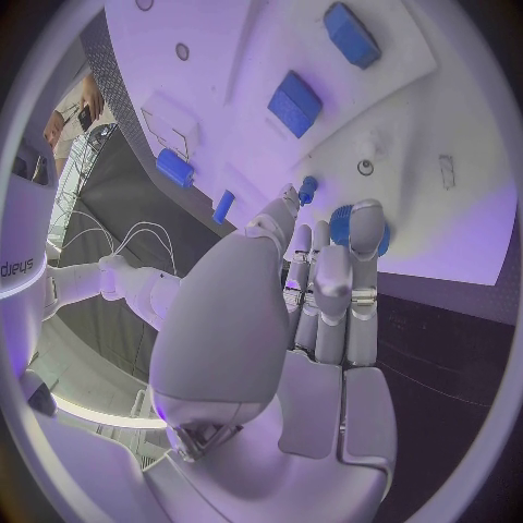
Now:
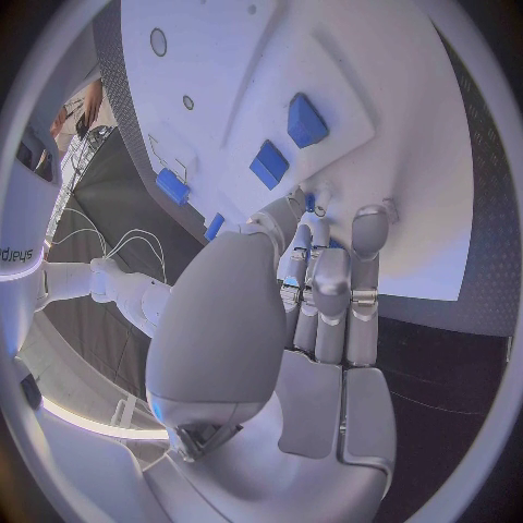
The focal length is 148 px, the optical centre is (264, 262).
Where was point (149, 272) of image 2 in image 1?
[159, 265]
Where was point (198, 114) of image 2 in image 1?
[196, 64]
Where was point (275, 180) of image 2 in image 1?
[306, 122]
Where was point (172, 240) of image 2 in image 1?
[181, 229]
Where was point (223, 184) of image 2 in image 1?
[231, 152]
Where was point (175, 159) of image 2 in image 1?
[172, 129]
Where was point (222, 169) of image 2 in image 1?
[229, 131]
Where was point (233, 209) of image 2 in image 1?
[244, 182]
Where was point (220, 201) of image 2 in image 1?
[228, 173]
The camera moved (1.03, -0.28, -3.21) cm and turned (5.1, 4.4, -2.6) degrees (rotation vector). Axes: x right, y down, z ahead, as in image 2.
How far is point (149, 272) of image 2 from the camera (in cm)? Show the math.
In image 1: (159, 265)
Lens distortion: too large to triangulate
Depth by eye ≈ 91.5 cm
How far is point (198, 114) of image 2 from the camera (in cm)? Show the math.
In image 1: (196, 64)
Lens distortion: too large to triangulate
Depth by eye ≈ 9.7 cm
